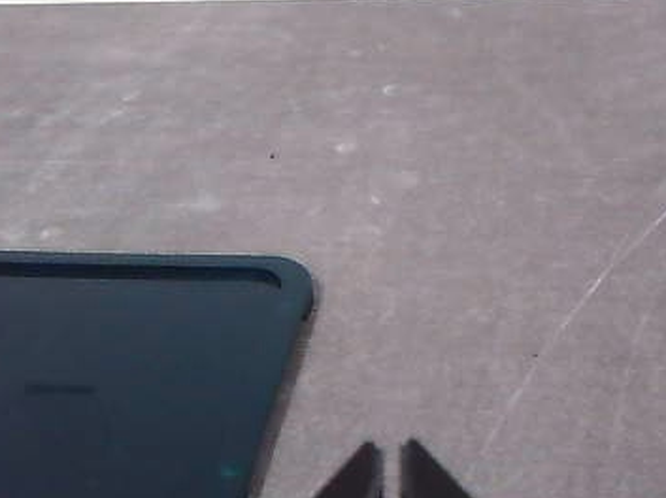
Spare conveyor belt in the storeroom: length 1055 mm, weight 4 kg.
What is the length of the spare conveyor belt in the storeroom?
The spare conveyor belt is 1055 mm long.
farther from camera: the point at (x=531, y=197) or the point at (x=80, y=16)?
the point at (x=80, y=16)
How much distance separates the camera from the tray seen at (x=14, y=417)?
30.7 centimetres
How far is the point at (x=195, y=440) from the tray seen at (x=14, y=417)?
6.7 centimetres
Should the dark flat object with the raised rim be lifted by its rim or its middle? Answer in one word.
Rim
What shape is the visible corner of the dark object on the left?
Rounded
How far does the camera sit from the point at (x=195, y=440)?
29.1 centimetres
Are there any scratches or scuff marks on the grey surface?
Yes, the grey surface has light scratches and scuff marks.
